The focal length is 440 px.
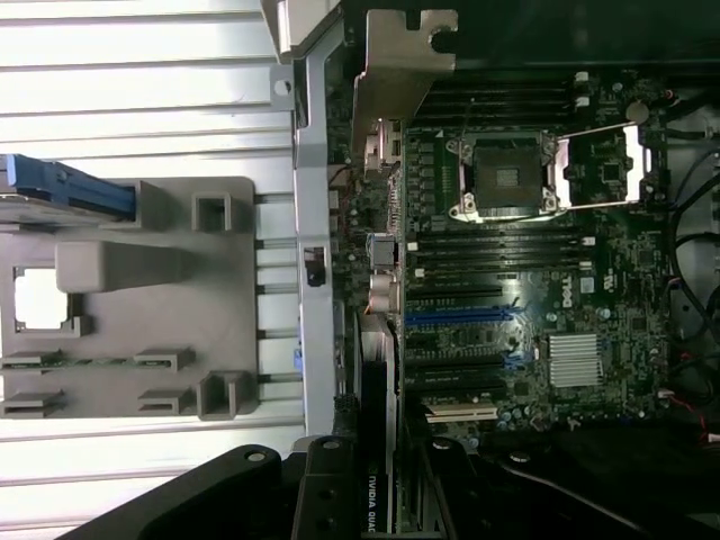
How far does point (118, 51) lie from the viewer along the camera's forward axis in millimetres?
383

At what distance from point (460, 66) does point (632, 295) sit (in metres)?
0.246

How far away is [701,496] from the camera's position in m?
0.281

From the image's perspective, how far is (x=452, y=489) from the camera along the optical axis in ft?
0.283

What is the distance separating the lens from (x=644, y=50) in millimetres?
350

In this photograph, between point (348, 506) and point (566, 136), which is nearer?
point (348, 506)

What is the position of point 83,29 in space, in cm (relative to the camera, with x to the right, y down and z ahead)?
(-24.0, -21.4, 38.2)

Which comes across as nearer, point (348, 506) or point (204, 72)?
point (348, 506)

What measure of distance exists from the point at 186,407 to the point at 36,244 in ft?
0.627

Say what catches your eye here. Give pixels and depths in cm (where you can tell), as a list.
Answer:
- gpu [377,383]: 13.8 cm
- silver metal bracket [394,79]

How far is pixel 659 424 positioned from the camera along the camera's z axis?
0.381 meters

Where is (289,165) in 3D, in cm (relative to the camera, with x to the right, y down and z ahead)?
(-6.1, -9.6, 38.9)

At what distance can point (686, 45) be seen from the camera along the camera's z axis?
1.127 ft

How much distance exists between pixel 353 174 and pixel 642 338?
0.948 ft

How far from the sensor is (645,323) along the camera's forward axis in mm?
382

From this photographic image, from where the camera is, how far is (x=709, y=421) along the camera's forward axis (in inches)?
14.98

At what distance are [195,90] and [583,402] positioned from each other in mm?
436

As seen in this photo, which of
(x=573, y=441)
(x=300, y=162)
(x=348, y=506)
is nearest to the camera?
(x=348, y=506)
